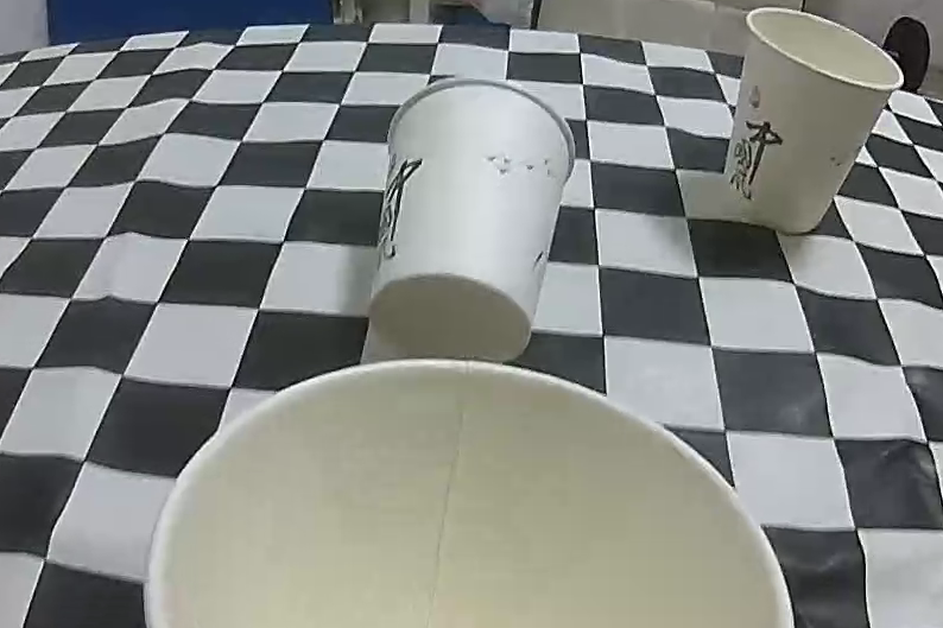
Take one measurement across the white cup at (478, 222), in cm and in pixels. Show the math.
Real size ≈ 6.0 cm
Edge pixels: (380, 212), (555, 231)
Size in pixels = √((555 − 380)² + (231 − 212)²) = 176 px
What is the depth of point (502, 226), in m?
0.232
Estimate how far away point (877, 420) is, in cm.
25.5
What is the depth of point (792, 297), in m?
0.295
